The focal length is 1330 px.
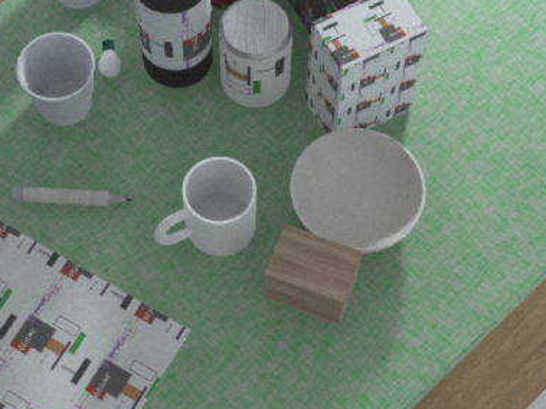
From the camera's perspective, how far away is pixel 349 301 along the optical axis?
1.329m

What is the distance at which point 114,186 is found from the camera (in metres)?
1.374

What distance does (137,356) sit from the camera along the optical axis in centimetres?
130.1

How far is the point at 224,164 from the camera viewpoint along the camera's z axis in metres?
1.308

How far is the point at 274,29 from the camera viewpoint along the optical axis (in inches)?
52.21

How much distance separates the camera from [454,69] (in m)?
1.437

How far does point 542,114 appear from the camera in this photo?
4.648 ft

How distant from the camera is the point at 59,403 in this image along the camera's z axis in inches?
50.41
